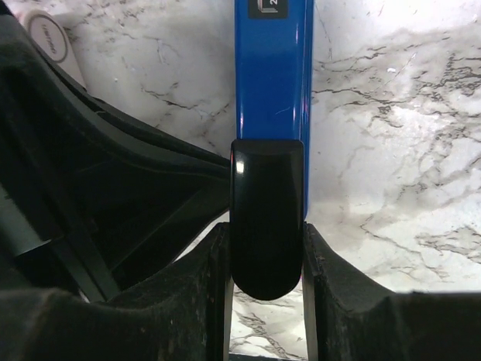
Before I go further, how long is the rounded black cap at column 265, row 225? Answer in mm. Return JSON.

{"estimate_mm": 61}

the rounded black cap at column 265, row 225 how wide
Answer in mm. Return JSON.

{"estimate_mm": 26}

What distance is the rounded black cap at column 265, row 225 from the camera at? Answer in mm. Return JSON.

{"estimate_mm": 123}

